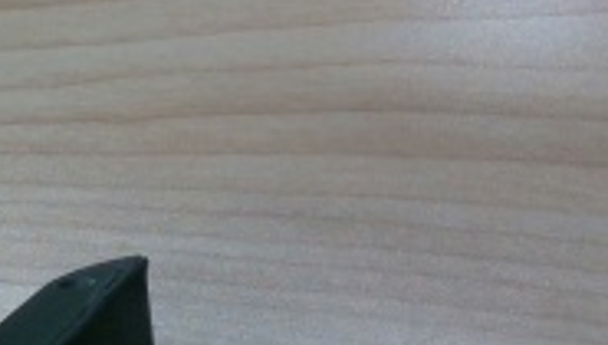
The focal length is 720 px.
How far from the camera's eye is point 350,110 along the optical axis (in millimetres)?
133

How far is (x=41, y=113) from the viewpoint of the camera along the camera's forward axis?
13.8 cm

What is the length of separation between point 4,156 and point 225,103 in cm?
3.9

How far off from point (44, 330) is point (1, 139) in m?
0.068

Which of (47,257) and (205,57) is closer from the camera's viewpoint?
(47,257)

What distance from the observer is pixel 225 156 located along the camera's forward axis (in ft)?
0.425

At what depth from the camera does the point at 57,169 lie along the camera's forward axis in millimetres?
131

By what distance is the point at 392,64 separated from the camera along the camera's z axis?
13.9 cm

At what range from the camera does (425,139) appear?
12.8cm

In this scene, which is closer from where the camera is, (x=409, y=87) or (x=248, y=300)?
(x=248, y=300)

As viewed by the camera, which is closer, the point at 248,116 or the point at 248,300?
the point at 248,300

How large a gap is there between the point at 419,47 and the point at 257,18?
3.3cm

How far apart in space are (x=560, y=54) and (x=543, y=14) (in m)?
0.011

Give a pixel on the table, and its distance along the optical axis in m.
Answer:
[350, 106], 0.134 m

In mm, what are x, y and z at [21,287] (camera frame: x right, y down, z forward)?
(-45, 19, 118)

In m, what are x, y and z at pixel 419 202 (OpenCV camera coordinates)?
(0.020, 0.005, 0.122)

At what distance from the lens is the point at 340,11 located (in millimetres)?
147

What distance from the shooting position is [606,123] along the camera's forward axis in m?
0.127
